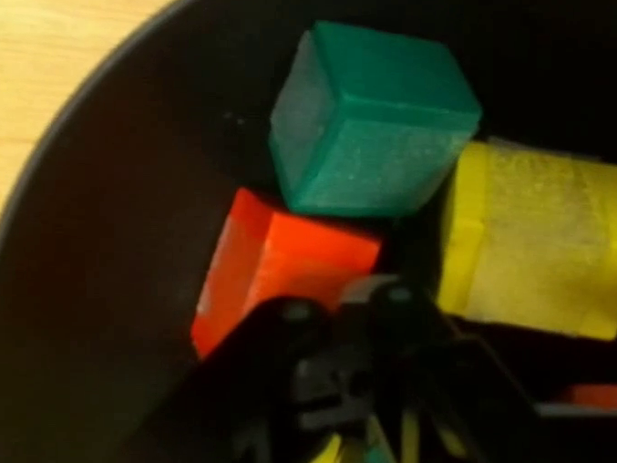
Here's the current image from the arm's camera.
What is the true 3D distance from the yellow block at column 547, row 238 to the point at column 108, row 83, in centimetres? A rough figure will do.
They're about 9 centimetres apart.

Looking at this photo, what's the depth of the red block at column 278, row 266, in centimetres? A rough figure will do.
Roughly 14 centimetres from the viewpoint.

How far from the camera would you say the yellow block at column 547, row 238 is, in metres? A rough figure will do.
About 0.13 metres from the camera.

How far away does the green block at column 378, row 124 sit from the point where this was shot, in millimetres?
The green block at column 378, row 124 sits about 124 millimetres away.

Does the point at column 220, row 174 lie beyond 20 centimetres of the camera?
No

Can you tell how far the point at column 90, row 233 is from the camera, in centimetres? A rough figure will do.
The depth is 14 centimetres.

